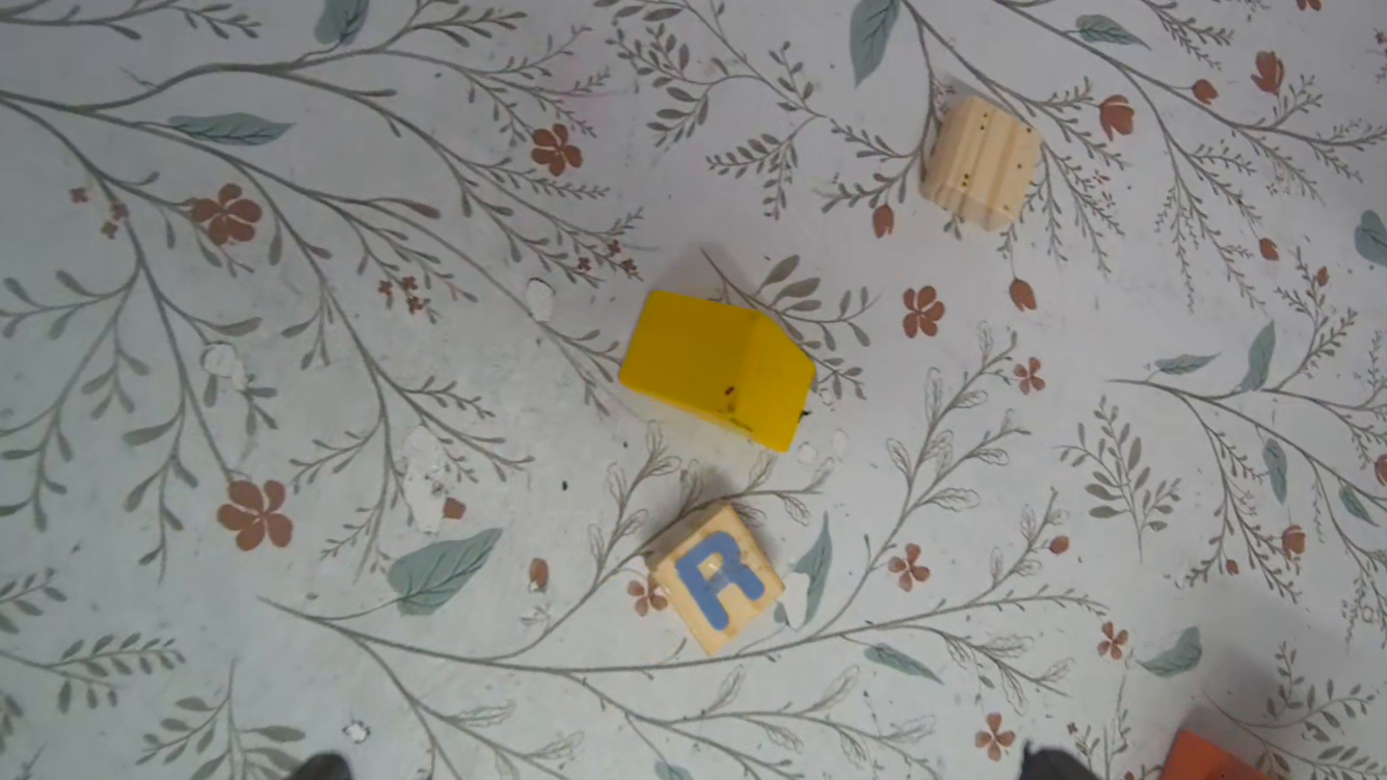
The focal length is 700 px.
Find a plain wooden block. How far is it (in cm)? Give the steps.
Position in the image: (977, 169)
Opposite edges: (932, 144), (1032, 184)
Apparent size = sqrt((1032 - 932)**2 + (184 - 144)**2) = 108 px
Real size ~ 3.5 cm
Distance from the camera = focal length * real size / apparent size = 700 * 3.5 / 108 = 22.7 cm
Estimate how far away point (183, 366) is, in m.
0.187
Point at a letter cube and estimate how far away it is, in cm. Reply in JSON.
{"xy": [715, 574], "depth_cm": 20.2}
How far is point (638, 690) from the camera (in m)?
0.210
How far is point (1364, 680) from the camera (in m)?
0.273
